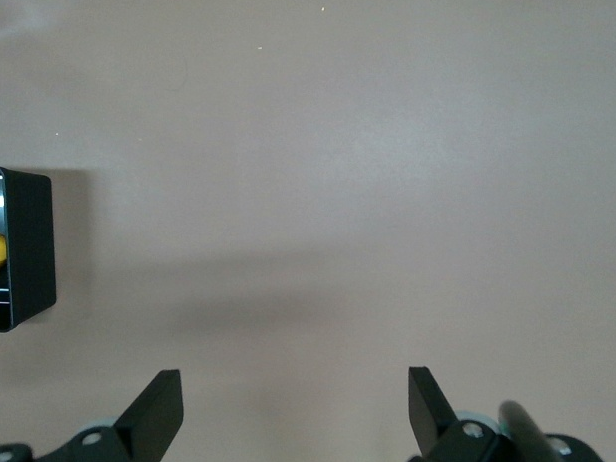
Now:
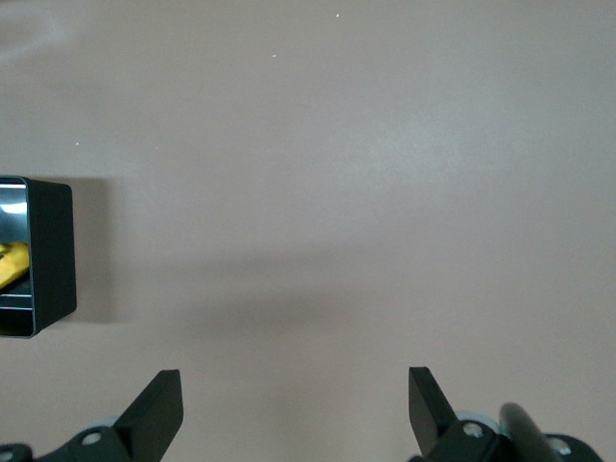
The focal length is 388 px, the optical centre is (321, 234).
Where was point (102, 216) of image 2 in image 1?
[83, 208]
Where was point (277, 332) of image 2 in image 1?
[261, 326]
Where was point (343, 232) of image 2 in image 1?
[328, 226]
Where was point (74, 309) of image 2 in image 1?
[53, 304]
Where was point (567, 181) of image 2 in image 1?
[546, 176]
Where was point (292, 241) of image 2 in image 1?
[276, 235]
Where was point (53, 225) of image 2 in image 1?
[31, 216]
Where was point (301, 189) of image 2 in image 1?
[285, 182]
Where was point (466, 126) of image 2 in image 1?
[449, 121]
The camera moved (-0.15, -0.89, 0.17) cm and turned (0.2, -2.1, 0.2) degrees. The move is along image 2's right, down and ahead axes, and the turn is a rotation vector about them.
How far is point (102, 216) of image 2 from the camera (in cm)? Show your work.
Match in image 1: (83, 208)
Lens distortion: small
With the camera's turn undone = (83, 208) rotated by (-0.2, 2.1, -0.2) degrees = (102, 211)
Shift in y = 211 - 216 = -5 px, too small to triangulate
Depth by eye: about 65.3 cm
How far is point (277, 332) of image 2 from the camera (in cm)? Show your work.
Match in image 1: (261, 326)
Lens distortion: small
With the camera's turn undone = (261, 326) rotated by (-0.2, 2.1, -0.2) degrees = (276, 327)
Shift in y = 327 - 332 = -5 px, too small to triangulate
Depth by eye: about 64.9 cm
